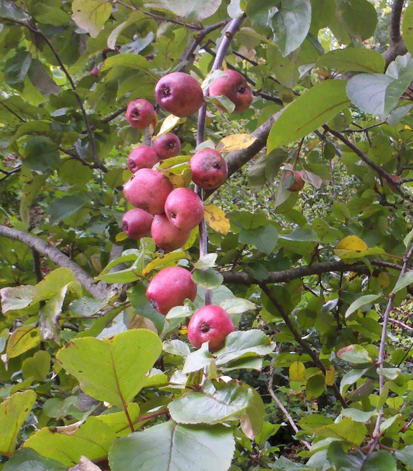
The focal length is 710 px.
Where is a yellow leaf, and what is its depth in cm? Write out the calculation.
Position in the image: (235, 142)
Opposite edges: (216, 147), (255, 138)
Size in pixels = √((255 - 216)² + (147 - 138)²) = 40 px
Real size ≈ 3.7 cm
Distance = focal length × real size / size in pixels = 710 × 3.7 / 40 = 65.7 cm
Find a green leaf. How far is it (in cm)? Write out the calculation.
Position in the image: (112, 364)
Opposite edges: (65, 369), (158, 356)
Size in pixels = √((158 - 65)² + (369 - 356)²) = 94 px
Real size ≈ 6.3 cm
Distance = focal length × real size / size in pixels = 710 × 6.3 / 94 = 47.6 cm
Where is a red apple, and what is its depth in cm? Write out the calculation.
Position in the image: (170, 288)
Opposite edges: (150, 301), (190, 276)
Size in pixels = √((190 - 150)² + (301 - 276)²) = 47 px
Real size ≈ 3.8 cm
Distance = focal length × real size / size in pixels = 710 × 3.8 / 47 = 57.4 cm
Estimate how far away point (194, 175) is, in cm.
60.5
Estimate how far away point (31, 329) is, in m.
0.757
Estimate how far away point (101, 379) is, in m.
0.475
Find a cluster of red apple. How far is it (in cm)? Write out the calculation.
Position in the image: (179, 201)
Opposite edges: (177, 72), (196, 347)
Size in pixels = √((196 - 177)² + (347 - 72)²) = 276 px
Real size ≈ 23.6 cm
Distance = focal length × real size / size in pixels = 710 × 23.6 / 276 = 60.7 cm
